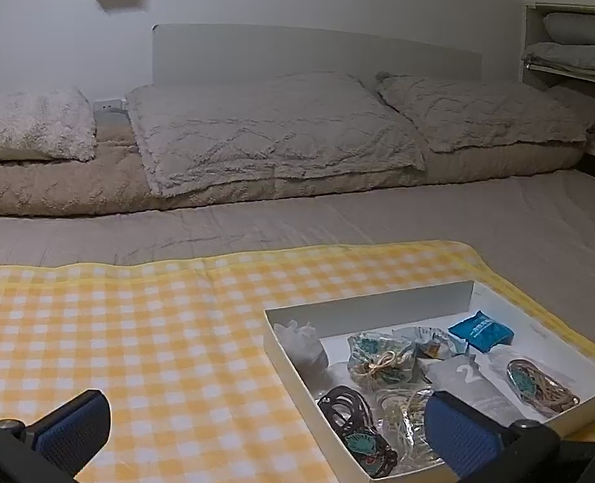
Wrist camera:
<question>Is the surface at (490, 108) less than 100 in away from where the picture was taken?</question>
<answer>Yep.</answer>
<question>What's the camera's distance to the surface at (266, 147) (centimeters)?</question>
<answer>About 110.8 cm.</answer>
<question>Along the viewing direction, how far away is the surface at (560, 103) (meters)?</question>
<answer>About 1.463 m.</answer>
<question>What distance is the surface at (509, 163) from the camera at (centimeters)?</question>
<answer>About 134.8 cm.</answer>
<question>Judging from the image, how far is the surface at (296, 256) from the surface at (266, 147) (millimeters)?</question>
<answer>About 403 mm.</answer>
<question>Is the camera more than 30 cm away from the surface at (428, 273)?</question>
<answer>Yep.</answer>
